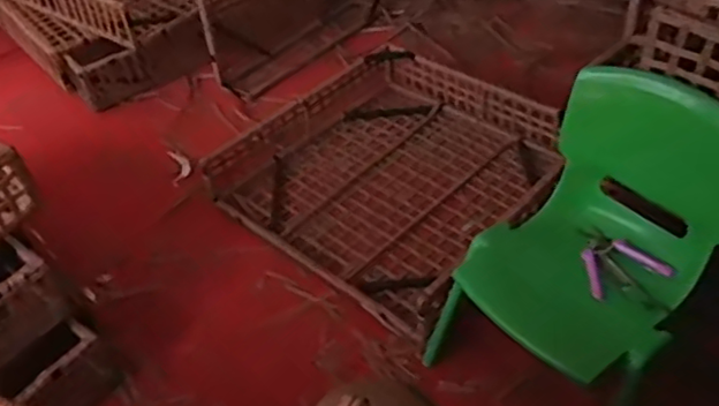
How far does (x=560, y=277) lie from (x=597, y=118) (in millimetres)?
262

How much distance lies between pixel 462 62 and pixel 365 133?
1.935 feet

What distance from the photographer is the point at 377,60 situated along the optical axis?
6.372 feet

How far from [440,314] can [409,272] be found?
0.199m

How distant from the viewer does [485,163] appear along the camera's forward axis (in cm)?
175.2

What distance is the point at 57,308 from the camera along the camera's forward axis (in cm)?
121.8

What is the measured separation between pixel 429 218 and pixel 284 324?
0.422 metres

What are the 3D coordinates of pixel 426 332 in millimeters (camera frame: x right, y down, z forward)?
(124, 239, 1294)

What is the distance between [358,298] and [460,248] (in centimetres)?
27.7

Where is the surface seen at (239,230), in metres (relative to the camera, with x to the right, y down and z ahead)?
(-0.267, 0.060, 1.553)

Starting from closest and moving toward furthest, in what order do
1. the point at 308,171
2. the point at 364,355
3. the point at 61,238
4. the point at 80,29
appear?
1. the point at 364,355
2. the point at 61,238
3. the point at 308,171
4. the point at 80,29

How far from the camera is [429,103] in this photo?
6.392ft

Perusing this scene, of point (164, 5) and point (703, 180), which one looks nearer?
point (703, 180)

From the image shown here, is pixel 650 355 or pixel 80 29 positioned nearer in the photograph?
pixel 650 355

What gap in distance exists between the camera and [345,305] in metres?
1.395

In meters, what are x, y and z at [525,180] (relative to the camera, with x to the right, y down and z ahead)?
(0.403, -0.054, 1.697)

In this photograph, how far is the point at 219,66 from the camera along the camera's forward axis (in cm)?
203.5

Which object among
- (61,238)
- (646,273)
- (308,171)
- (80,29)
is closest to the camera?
(646,273)

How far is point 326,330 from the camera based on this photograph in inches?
54.15

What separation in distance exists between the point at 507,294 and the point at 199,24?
4.536 ft

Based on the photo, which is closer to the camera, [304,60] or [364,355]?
[364,355]

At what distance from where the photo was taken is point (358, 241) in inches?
60.71

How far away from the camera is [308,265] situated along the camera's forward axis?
1.478 m
